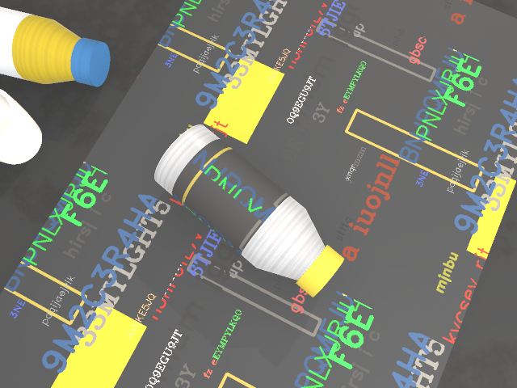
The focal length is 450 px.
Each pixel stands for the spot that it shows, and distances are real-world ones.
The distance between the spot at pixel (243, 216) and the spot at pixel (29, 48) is 17.7 centimeters.
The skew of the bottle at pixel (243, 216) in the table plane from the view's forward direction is 51°.
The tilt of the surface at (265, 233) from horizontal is 17°.
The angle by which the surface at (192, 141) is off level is 18°.
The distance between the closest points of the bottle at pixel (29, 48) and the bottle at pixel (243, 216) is 8.0 centimeters.
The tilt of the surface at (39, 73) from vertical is 18°.
